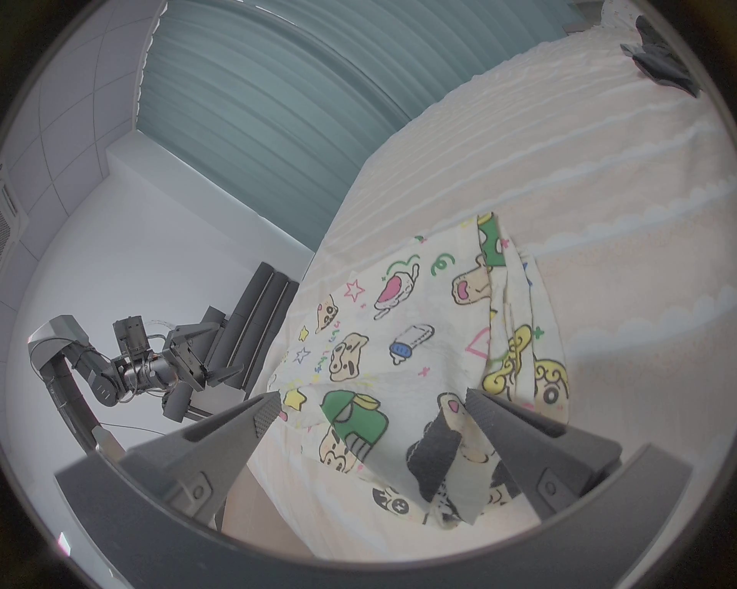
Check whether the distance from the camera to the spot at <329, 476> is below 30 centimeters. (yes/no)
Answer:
yes
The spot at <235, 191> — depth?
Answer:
167.0 centimeters
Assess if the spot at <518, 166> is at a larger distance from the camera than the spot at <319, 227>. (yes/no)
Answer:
no
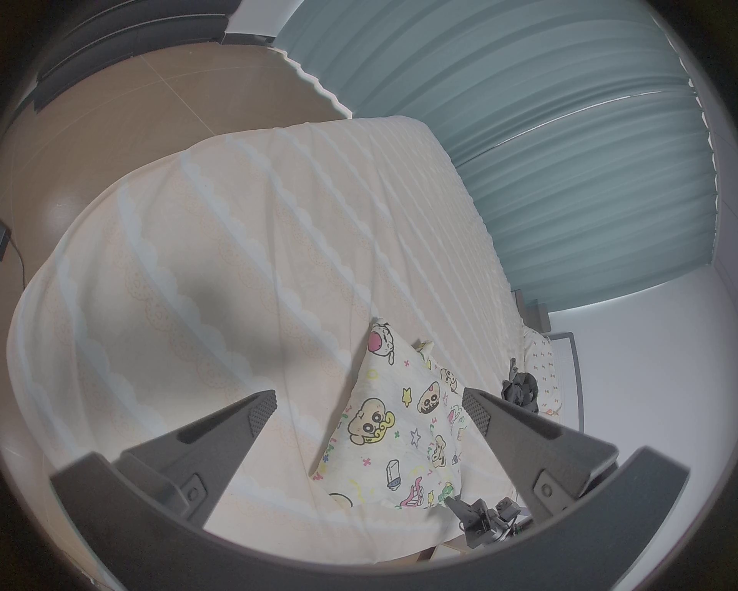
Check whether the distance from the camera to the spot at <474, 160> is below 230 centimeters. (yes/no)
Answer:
yes
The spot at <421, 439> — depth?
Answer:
20.8 centimeters
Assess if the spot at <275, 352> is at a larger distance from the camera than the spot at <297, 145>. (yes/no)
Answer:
no
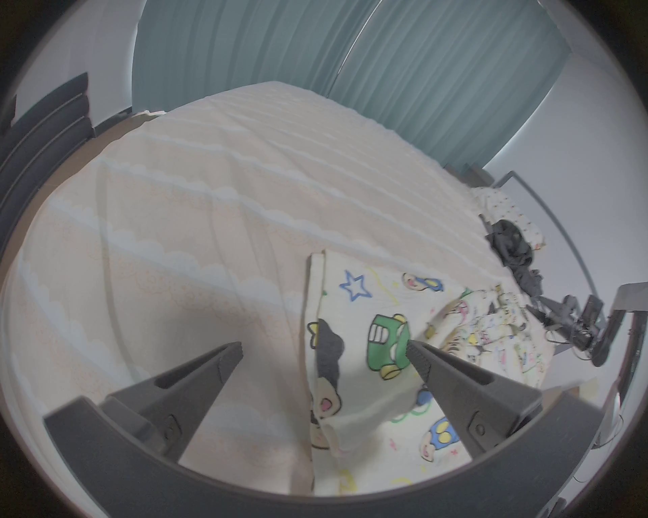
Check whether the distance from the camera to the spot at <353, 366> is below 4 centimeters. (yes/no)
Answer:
no
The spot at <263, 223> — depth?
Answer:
14.6 centimeters
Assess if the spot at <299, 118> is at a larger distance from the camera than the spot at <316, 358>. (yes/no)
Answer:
yes
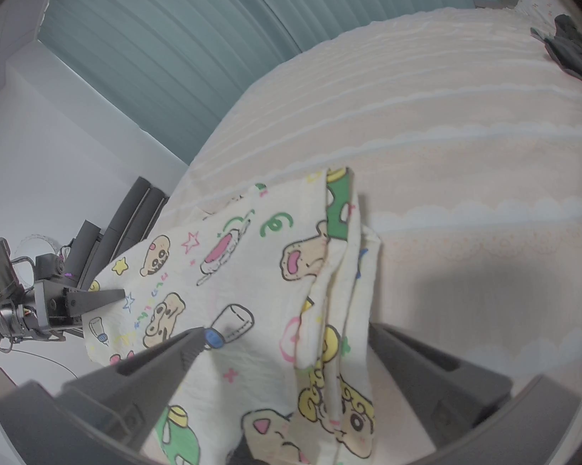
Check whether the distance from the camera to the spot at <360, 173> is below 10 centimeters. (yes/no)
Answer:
no
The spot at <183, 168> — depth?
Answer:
190.8 centimeters
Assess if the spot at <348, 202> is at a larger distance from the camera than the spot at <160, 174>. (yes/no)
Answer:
no
